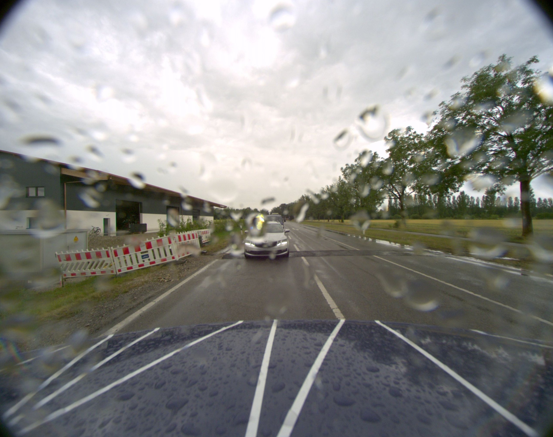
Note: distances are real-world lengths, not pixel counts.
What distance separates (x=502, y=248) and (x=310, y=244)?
982cm

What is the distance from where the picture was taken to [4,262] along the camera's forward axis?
7.56 m

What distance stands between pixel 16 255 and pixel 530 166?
24628mm

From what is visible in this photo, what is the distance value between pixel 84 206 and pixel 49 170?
4.86m

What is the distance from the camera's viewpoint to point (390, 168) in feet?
78.5

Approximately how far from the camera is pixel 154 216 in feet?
127

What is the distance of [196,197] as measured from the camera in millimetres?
46540

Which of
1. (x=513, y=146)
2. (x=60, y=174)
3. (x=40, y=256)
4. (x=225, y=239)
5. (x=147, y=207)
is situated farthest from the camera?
(x=147, y=207)

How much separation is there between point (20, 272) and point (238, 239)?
10.5 metres

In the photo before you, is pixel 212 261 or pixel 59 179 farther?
pixel 59 179

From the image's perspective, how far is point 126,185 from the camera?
28854 mm

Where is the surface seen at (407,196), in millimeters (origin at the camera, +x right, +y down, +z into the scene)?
(17821, -2927, 26804)

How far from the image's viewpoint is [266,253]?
23.3 feet

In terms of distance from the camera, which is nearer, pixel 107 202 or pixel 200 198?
pixel 107 202

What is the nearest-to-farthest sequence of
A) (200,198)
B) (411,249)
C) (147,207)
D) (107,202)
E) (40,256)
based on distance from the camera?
(40,256), (411,249), (107,202), (147,207), (200,198)

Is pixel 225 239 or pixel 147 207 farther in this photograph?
pixel 147 207

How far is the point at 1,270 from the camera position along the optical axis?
7529 mm

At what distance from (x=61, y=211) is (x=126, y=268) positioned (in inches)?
813

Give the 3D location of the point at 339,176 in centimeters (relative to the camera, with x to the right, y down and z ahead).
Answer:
(1723, -1121, 5383)

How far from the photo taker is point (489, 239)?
1460cm

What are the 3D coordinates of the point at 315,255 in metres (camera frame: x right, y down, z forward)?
(1.69, 1.63, 8.52)

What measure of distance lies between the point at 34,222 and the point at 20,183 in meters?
4.37

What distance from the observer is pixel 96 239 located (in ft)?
46.4
